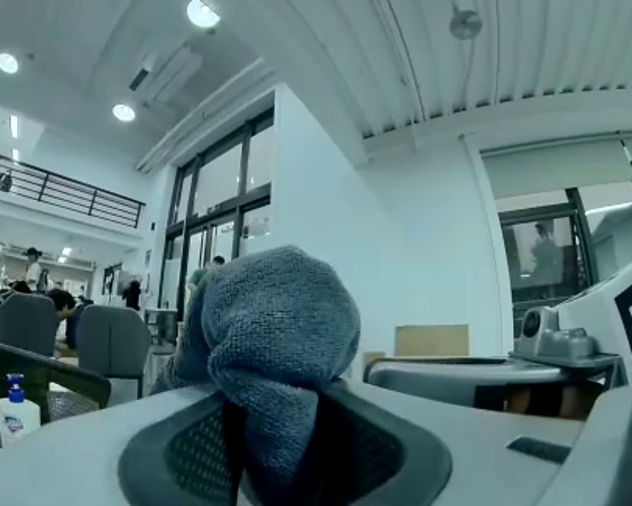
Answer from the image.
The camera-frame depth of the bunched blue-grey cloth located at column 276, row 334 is 7.1 cm.
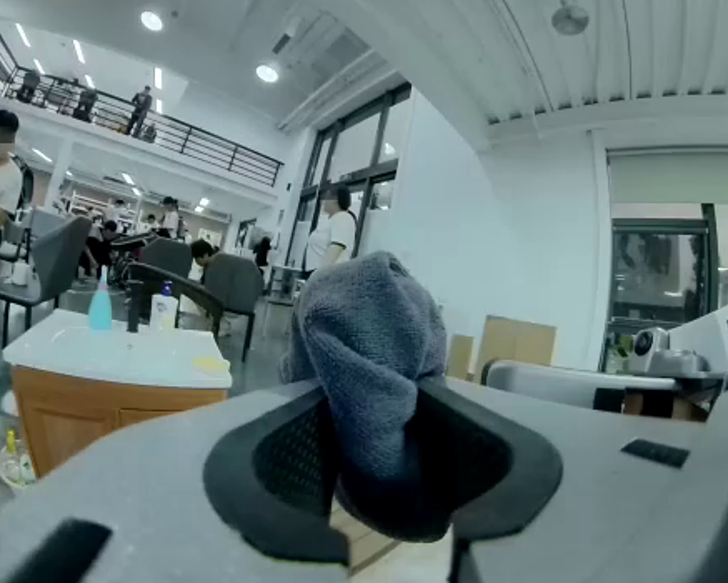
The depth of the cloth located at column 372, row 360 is 9.1 cm.
